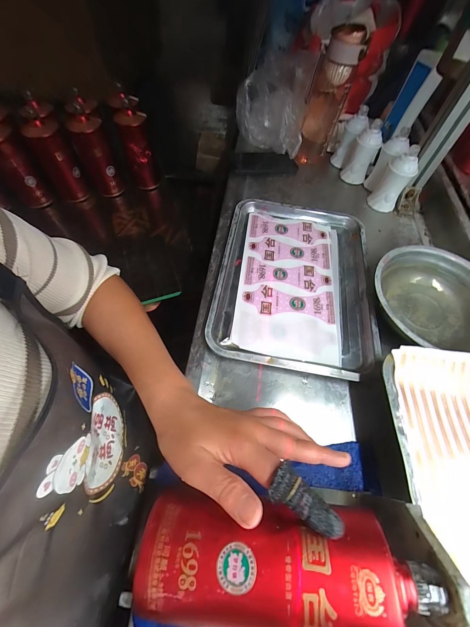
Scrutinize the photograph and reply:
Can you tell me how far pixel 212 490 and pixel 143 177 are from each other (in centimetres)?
82.4

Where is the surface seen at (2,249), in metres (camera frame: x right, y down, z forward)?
(-0.190, -0.052, 0.207)

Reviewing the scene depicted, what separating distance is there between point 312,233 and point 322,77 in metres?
0.34

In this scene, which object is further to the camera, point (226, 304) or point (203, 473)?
point (226, 304)

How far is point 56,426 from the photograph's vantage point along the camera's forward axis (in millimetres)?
172

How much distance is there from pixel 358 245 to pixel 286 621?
0.50 meters

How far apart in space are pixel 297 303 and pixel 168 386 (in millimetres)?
258

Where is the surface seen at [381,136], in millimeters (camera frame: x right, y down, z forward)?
(314, -379, 542)

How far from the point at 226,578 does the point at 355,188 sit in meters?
0.69

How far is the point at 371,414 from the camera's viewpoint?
1.119 ft

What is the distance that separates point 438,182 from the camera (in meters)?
0.62

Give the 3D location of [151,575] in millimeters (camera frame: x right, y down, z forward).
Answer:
(-58, 181, 176)

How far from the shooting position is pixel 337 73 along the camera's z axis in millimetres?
511

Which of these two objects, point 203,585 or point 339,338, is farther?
point 339,338

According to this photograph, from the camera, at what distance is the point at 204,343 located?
37.3 centimetres

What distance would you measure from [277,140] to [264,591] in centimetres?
74.4

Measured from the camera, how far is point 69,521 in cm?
20.1

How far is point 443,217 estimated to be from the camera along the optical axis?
0.62 m

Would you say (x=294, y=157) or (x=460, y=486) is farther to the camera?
(x=294, y=157)

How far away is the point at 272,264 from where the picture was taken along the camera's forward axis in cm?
46.4

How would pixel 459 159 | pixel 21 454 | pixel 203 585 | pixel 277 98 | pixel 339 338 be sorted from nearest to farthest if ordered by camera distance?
pixel 21 454, pixel 203 585, pixel 339 338, pixel 277 98, pixel 459 159

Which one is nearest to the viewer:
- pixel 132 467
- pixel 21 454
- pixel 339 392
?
pixel 21 454

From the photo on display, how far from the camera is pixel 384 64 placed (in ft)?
2.41
